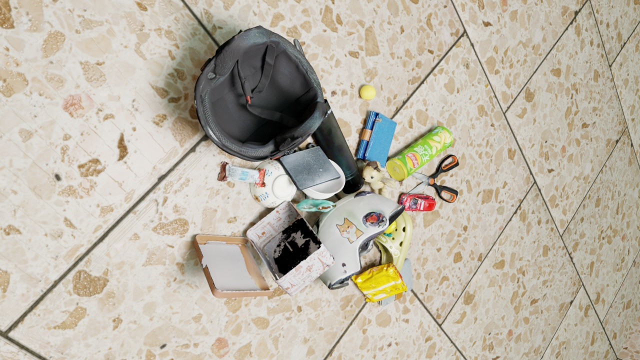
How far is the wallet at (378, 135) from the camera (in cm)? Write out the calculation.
Edges: (382, 114), (368, 161)
True size parallel to the image plane ≈ 13.0 cm
Size in pixels = sqrt((382 - 368)^2 + (161 - 114)^2) = 49 px
Focal length ≈ 460 px
Distance = focal length * true size / size in pixels = 460 * 13.0 / 49 = 122.0 cm
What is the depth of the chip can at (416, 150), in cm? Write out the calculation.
Edges: (389, 174), (450, 131)
True size parallel to the image plane ≈ 21.1 cm
Size in pixels = sqrt((450 - 389)^2 + (174 - 131)^2) = 75 px
Distance = focal length * true size / size in pixels = 460 * 21.1 / 75 = 129.4 cm
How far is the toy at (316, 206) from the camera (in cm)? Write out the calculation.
Edges: (296, 204), (334, 206)
True size parallel to the image plane ≈ 8.9 cm
Size in pixels = sqrt((334 - 296)^2 + (206 - 204)^2) = 38 px
Distance = focal length * true size / size in pixels = 460 * 8.9 / 38 = 107.7 cm
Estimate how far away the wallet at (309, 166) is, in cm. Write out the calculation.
Edges: (279, 159), (340, 176)
True size parallel to the image plane ≈ 14.6 cm
Size in pixels = sqrt((340 - 279)^2 + (176 - 159)^2) = 63 px
Distance = focal length * true size / size in pixels = 460 * 14.6 / 63 = 106.6 cm
